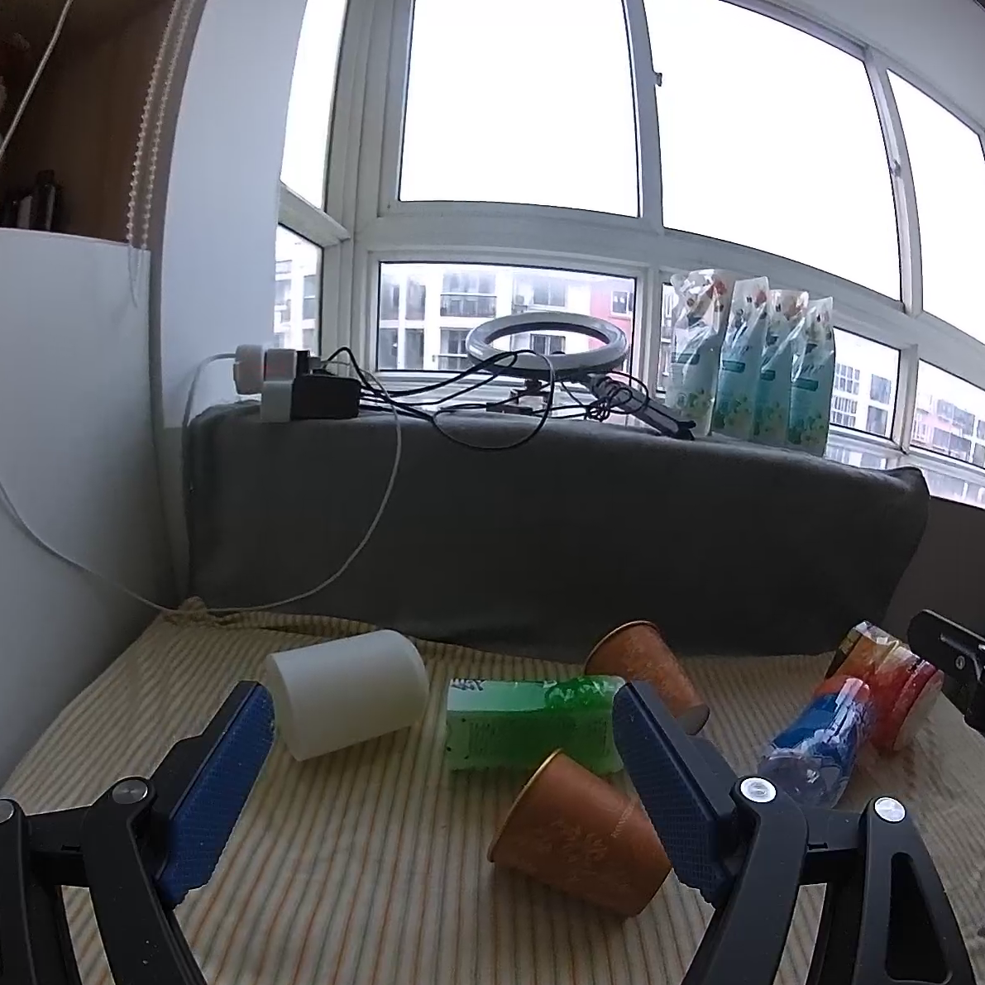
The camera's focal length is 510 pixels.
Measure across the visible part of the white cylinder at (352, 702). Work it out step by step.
True span ≈ 7.0 cm
Endpoints: (334, 640), (364, 743)
Apparent span = √((364 − 334)² + (743 − 640)²) = 107 px
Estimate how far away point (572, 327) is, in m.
0.78
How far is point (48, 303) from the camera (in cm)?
28.9
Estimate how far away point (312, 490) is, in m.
0.46
